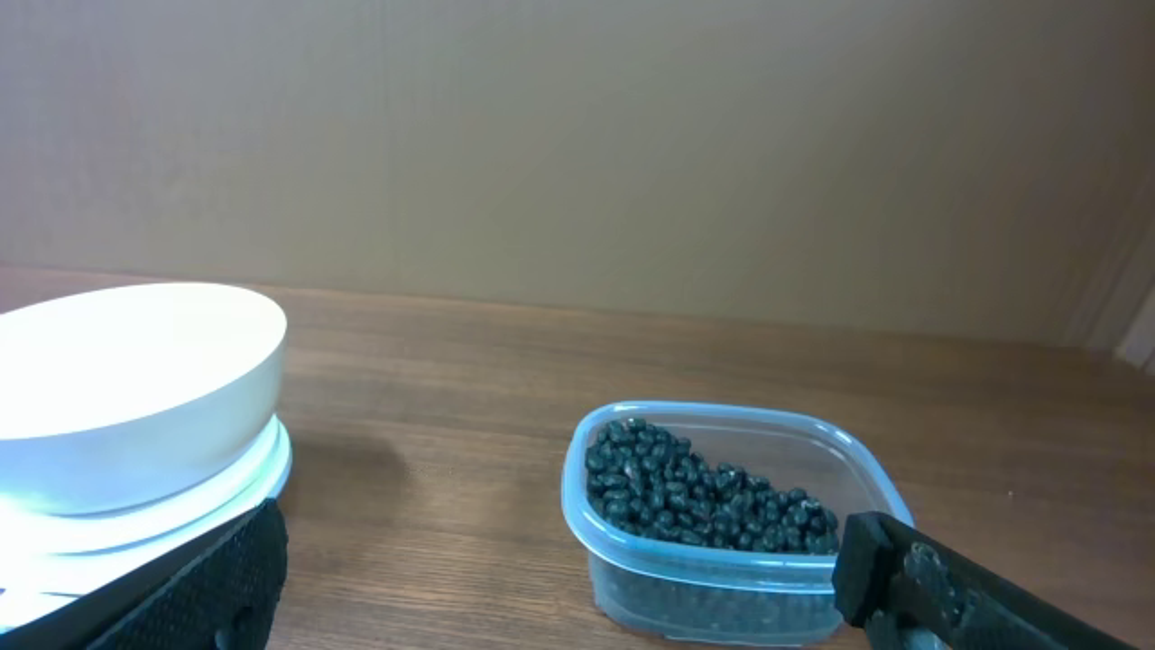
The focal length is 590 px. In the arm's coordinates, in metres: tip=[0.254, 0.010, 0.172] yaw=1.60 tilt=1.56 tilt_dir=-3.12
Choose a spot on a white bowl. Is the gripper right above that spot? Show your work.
White bowl: pixel (141, 363)
Spot straight below the gripper: below the image
Offset right in the image ≈ -0.270 m
Offset up in the image ≈ 0.254 m
Image right, in the arm's axes = (cos(yaw), sin(yaw)) = (cos(1.60), sin(1.60)) = (-0.029, 1.000)
Image up, in the arm's axes = (-sin(yaw), cos(yaw)) = (-1.000, -0.029)
Move = offset right · image right + offset up · image up = -0.270 · (-0.029, 1.000) + 0.254 · (-1.000, -0.029) = (-0.246, -0.277) m
Goal = tip + move = (0.254, 0.010) + (-0.246, -0.277) = (0.008, -0.267) m
Distance to move = √((-0.246)² + (-0.277)²) = 0.370 m
Lined up (within 0.02 m)? 0.370 ≥ 0.02, so no
